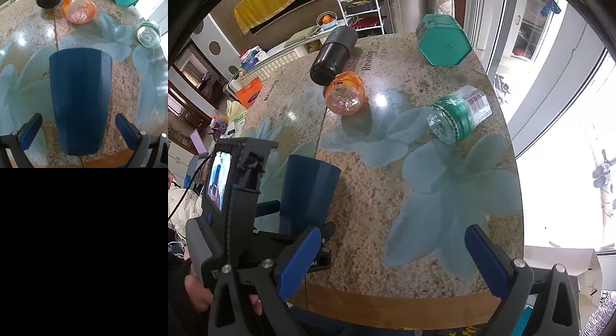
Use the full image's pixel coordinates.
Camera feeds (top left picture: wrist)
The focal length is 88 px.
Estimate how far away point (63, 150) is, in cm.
8.7
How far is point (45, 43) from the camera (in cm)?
14.5
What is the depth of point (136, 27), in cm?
16.9
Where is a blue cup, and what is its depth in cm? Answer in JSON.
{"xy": [80, 97], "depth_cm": 7.4}
